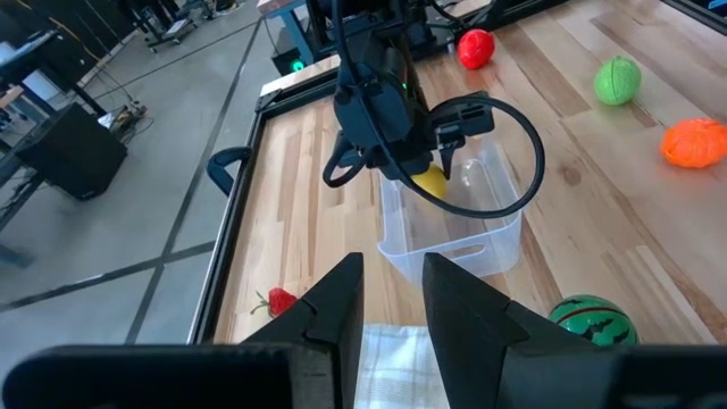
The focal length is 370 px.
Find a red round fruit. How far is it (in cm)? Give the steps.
Position in the image: (475, 49)
Endpoints: (463, 36), (487, 60)
Apparent size = √((487 - 463)² + (60 - 36)²) = 34 px
True size ≈ 5.8 cm
Distance = focal length · true size / apparent size = 370 · 5.8 / 34 = 63.1 cm
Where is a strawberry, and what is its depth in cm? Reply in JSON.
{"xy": [278, 301], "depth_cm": 45.7}
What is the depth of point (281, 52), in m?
2.145
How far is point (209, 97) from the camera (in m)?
3.893
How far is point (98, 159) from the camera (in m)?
3.396
